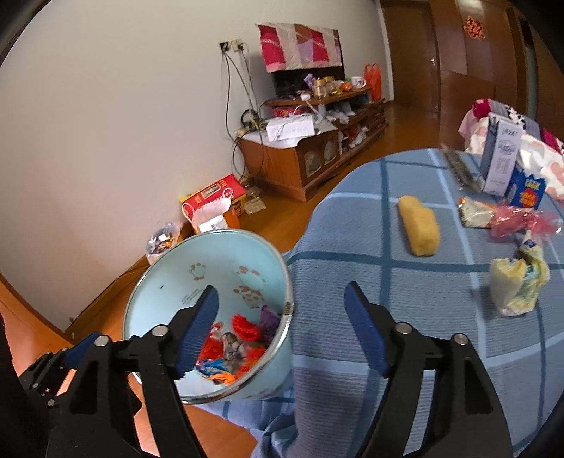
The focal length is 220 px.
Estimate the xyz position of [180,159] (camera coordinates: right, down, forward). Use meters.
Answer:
(-0.568, -0.415, 1.120)

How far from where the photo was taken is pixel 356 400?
10.9 cm

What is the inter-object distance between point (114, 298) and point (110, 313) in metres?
0.11

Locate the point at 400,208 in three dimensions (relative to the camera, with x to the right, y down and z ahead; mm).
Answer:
(149, -28, 239)

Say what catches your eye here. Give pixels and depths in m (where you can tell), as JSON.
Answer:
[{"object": "blue checked tablecloth", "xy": [405, 282], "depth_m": 0.173}, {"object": "pink cellophane wrapper", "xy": [515, 220]}, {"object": "crumpled yellow-and-white plastic wrapper", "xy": [518, 285]}, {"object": "small flat packet", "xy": [472, 211]}]

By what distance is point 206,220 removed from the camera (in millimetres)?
974

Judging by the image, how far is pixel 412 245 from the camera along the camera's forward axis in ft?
0.64

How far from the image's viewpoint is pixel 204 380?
0.853ft

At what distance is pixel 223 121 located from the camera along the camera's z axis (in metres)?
1.21

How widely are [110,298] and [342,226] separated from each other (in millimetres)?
1410

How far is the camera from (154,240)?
3.438ft

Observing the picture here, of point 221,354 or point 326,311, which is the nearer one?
point 326,311

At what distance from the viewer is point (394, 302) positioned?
0.16 m

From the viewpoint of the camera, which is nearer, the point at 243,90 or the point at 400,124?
the point at 243,90

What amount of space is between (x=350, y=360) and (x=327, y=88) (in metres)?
1.55

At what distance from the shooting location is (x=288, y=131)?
1012 mm

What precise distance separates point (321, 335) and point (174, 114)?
126.3 centimetres

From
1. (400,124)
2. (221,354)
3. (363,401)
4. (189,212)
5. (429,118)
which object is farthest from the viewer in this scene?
(429,118)
